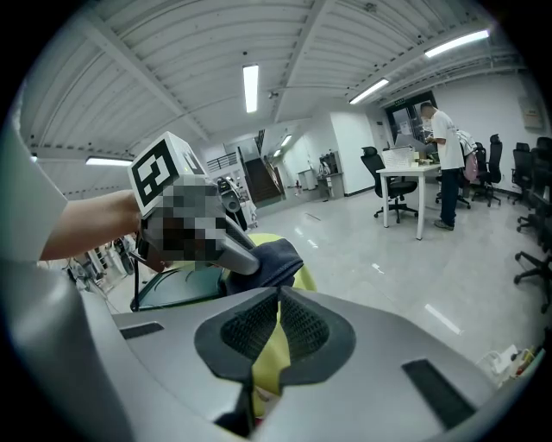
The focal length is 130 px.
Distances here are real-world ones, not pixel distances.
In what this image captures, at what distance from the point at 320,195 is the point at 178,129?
4.486 m

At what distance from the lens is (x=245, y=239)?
199 mm

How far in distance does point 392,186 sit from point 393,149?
23.18 inches

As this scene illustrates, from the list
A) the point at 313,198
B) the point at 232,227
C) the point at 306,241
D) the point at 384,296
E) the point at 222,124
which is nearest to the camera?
the point at 232,227

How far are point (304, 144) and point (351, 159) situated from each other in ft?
7.234

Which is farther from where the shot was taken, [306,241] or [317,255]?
[306,241]

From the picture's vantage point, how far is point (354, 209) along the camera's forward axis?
2.481 metres

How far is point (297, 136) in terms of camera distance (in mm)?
4803

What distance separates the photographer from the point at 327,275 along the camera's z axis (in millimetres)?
1168

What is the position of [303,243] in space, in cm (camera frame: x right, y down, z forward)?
(33.5, 28.8, 186.5)

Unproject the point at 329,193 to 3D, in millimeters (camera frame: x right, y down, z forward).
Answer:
(1531, -946, 3892)

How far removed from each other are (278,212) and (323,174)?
1.819 metres

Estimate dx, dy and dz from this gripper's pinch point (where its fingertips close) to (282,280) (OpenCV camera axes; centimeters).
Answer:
(1.0, 2.2, 5.7)

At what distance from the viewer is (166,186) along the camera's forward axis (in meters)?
0.103

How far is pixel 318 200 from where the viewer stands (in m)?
4.010

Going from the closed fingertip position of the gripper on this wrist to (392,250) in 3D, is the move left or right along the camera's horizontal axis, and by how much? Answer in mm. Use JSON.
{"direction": "right", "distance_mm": 1194}

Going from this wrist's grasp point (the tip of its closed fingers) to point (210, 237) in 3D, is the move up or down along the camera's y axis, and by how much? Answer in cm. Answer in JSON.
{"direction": "up", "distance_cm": 3.8}

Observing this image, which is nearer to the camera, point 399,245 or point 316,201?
point 399,245

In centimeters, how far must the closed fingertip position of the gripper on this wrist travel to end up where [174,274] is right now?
31.9

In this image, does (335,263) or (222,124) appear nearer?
(335,263)

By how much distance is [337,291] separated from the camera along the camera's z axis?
965 millimetres

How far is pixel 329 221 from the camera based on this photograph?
90.96 inches

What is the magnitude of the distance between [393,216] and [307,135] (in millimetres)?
4092

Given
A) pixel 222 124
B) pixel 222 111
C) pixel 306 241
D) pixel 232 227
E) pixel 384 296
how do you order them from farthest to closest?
1. pixel 222 124
2. pixel 222 111
3. pixel 306 241
4. pixel 384 296
5. pixel 232 227

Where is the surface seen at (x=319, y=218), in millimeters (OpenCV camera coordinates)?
(798, -105, 2577)

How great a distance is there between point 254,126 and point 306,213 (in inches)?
118.73

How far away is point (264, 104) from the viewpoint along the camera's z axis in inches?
101.93
